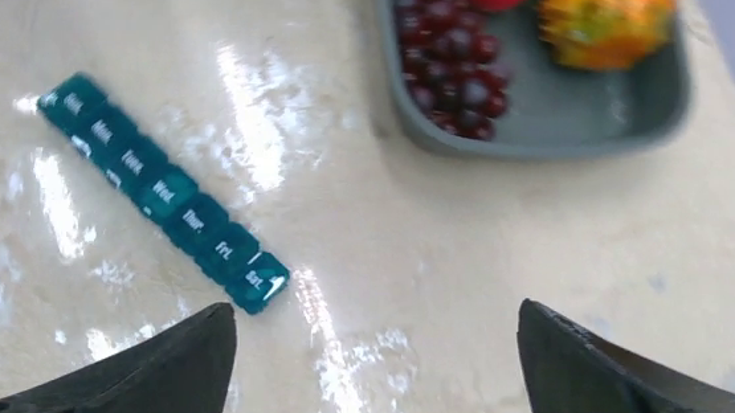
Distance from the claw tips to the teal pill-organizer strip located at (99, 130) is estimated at 0.289 m.
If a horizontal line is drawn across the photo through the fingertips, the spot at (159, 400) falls below it.
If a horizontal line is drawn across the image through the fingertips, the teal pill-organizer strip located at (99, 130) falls above it.
